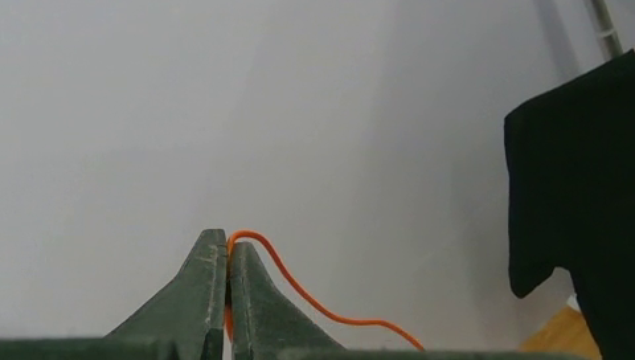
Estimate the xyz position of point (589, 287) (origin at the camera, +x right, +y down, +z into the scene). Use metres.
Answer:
(0.317, 0.128, 0.727)

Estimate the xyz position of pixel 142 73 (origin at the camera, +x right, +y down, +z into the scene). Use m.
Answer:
(-0.189, -0.115, 0.595)

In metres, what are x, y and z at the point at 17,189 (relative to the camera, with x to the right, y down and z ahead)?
(-0.315, 0.011, 0.562)

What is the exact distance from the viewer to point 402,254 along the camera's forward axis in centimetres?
79.2

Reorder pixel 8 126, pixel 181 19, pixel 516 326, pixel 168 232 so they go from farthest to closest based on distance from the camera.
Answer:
pixel 516 326 > pixel 168 232 > pixel 181 19 > pixel 8 126

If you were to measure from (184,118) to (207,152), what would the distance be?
0.157ft

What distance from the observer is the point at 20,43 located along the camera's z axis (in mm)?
535

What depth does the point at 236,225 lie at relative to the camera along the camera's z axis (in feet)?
2.23

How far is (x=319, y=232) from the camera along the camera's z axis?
73.1 cm

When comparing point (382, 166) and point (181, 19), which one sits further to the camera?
point (382, 166)

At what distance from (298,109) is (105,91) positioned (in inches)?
8.86

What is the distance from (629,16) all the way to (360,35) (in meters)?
0.42

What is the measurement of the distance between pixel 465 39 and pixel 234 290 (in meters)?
0.71

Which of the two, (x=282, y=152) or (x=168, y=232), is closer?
(x=168, y=232)

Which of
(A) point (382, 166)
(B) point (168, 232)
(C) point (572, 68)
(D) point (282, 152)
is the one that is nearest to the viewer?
(B) point (168, 232)

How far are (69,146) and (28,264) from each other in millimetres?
137

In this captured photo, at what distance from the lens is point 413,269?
80.5 cm

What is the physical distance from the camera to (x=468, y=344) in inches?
34.55

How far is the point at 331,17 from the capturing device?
67.7cm

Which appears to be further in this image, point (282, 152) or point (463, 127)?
point (463, 127)

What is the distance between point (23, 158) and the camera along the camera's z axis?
0.56 meters

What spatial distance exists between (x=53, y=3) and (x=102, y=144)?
0.502ft

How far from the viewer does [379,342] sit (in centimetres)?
80.3
